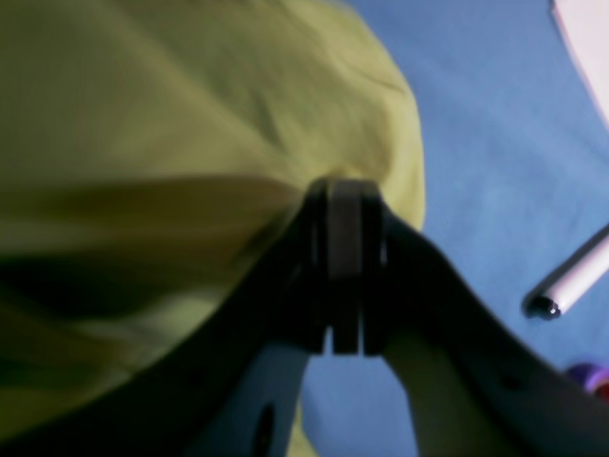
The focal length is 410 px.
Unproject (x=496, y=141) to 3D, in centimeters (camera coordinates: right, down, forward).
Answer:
(12.2, -5.5, 24.4)

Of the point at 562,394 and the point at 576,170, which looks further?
the point at 576,170

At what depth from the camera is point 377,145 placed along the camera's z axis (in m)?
0.177

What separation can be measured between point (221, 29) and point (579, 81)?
254 mm

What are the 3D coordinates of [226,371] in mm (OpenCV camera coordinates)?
(-11, 21, 61)

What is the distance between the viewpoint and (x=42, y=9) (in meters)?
0.159

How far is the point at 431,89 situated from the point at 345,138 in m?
0.088

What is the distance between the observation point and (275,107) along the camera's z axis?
6.68 inches

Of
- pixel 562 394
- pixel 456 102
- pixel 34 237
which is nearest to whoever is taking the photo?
pixel 562 394

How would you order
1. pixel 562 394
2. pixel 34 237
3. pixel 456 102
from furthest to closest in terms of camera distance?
pixel 456 102
pixel 34 237
pixel 562 394

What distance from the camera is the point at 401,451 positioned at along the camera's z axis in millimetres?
227

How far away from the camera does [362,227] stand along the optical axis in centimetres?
9.6

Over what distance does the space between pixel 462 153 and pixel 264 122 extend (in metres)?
0.130

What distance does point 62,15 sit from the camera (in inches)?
6.29

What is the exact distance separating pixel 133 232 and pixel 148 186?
0.017 metres

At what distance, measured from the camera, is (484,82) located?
241 mm

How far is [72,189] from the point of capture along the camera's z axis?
14.9 cm

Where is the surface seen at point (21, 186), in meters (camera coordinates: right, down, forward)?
(-0.098, -0.015, 0.155)

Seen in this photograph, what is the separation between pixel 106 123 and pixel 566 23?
0.297 metres

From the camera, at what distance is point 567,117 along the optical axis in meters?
0.266

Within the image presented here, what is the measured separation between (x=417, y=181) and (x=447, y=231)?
0.054m

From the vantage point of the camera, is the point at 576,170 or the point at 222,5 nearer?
the point at 222,5

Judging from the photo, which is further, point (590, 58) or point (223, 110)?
point (590, 58)
